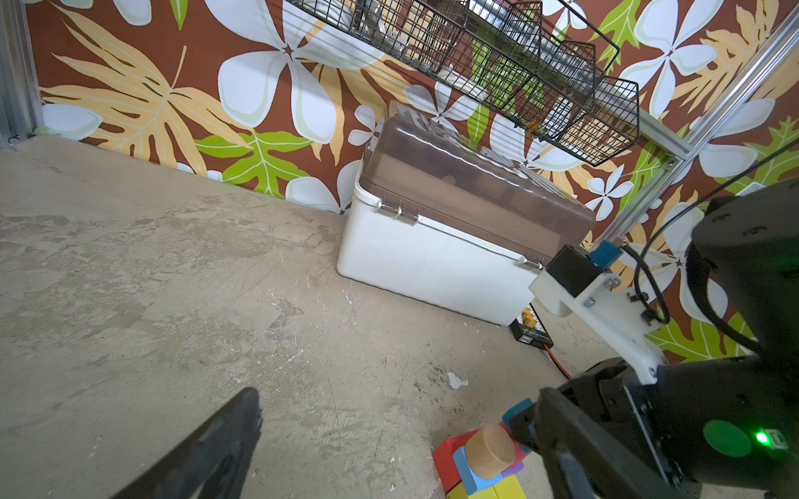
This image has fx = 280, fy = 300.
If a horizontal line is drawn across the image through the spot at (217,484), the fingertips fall above it.
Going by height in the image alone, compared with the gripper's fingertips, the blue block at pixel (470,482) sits lower.
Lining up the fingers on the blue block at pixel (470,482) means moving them 6 centimeters to the right and 18 centimeters down.
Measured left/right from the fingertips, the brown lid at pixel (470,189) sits 10 centimeters to the right.
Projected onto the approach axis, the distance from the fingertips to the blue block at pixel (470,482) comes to 6 centimeters.
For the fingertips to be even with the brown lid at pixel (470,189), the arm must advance 28 centimeters.
